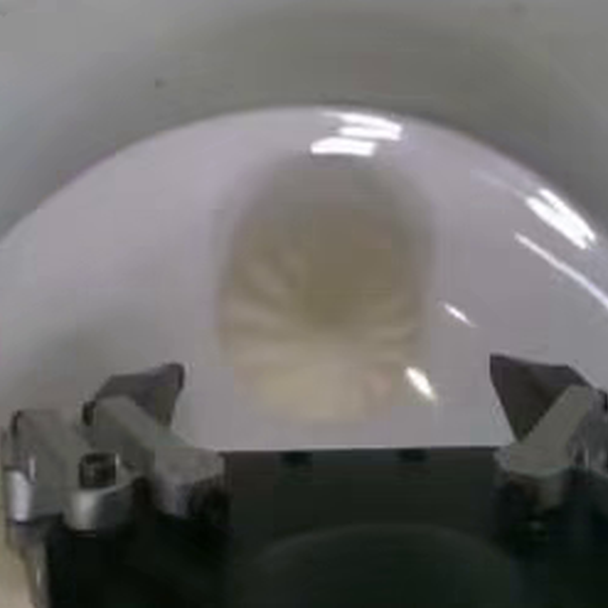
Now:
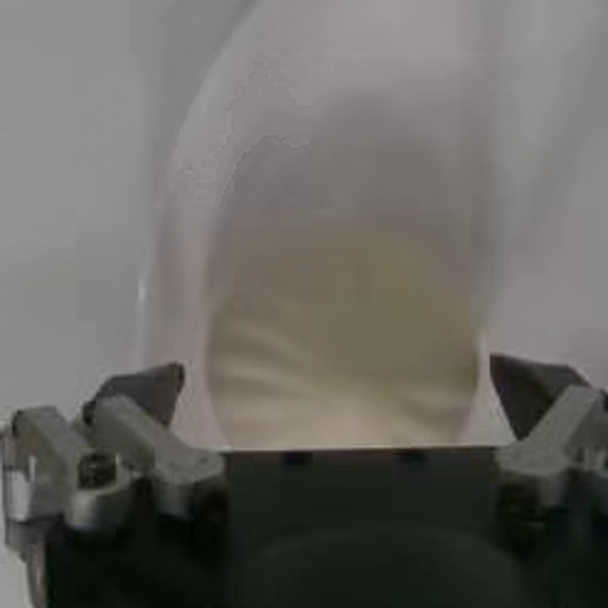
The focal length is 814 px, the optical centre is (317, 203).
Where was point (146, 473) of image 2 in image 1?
on the gripper
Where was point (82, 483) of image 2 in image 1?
on the gripper
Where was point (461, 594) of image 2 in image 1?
on the gripper
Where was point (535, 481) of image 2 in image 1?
on the gripper
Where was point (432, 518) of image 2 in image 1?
on the gripper
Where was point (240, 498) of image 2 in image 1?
on the gripper
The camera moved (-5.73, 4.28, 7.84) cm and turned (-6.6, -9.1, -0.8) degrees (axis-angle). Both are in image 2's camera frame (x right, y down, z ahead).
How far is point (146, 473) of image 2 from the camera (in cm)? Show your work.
Match in image 1: it moves with the camera, so can't triangulate
Estimated depth ≈ 15.4 cm
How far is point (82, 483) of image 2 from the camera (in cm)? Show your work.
Match in image 1: it moves with the camera, so can't triangulate
Estimated depth ≈ 14.5 cm
